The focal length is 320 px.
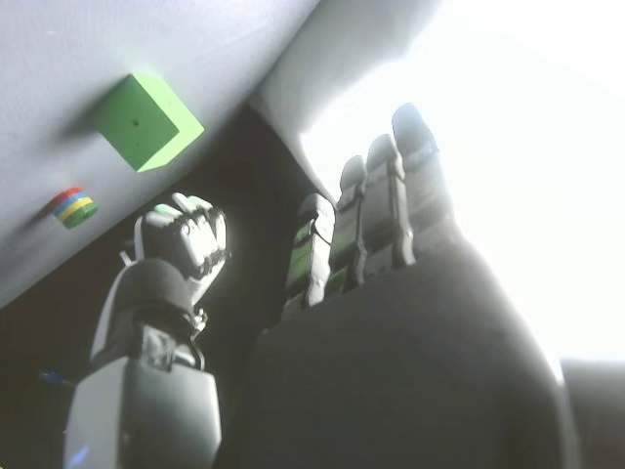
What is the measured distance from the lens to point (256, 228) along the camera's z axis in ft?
2.965

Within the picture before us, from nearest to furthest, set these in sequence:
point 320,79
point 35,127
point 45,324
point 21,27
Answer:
point 21,27
point 35,127
point 320,79
point 45,324

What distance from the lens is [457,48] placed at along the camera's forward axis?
1.473 ft

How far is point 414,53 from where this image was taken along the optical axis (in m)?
0.468

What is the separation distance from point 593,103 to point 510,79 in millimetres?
108

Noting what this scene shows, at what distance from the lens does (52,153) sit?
311 millimetres

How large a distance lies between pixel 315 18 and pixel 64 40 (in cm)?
40.1

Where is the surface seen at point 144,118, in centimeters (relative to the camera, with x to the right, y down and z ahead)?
(-17.8, -12.2, 29.9)

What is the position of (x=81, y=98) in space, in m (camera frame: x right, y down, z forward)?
(-0.216, -0.129, 0.270)

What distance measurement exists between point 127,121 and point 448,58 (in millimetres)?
422

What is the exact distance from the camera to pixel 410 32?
45.5 cm

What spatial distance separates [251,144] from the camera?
35.13 inches

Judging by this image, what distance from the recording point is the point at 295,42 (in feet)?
1.754

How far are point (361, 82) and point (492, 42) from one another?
0.624 feet

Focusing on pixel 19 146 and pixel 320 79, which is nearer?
pixel 19 146

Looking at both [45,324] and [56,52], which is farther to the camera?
[45,324]

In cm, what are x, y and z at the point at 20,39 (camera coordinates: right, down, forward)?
(-18.4, -12.3, 18.0)

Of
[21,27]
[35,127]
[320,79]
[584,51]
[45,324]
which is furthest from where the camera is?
[45,324]

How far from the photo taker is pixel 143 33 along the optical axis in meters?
0.257

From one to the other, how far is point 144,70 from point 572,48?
49.2cm

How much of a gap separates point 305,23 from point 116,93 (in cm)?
34.3

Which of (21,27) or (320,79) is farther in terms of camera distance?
(320,79)

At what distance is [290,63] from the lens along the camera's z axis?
1.835 feet
